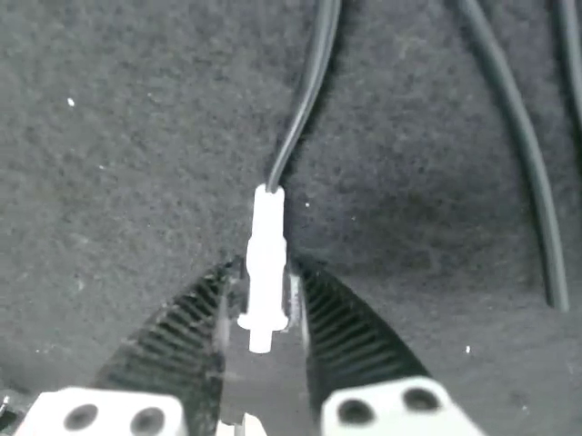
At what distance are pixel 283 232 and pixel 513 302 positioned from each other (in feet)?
0.221

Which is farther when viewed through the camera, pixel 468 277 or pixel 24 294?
pixel 24 294

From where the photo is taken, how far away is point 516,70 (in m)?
0.081

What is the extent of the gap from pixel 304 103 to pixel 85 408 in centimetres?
7.3

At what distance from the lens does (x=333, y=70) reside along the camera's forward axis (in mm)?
86

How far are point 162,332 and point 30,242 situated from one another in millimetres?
70

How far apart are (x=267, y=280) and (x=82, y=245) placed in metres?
0.063

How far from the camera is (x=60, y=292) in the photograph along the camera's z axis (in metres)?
0.148

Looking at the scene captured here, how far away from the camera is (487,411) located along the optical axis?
149 mm

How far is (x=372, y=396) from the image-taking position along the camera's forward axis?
7.7cm

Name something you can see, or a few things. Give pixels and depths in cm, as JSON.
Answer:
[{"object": "white two-prong plug", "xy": [267, 258], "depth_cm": 11.2}]

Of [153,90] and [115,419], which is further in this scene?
[153,90]

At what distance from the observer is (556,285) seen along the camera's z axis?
0.108 m

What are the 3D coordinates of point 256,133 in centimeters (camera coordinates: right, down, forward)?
(-0.7, -1.9, 9.8)

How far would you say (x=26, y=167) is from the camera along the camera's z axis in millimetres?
116

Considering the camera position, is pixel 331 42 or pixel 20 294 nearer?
pixel 331 42

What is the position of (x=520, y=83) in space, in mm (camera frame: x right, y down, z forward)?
(46, -26, 82)

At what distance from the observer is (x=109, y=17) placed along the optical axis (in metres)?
0.087
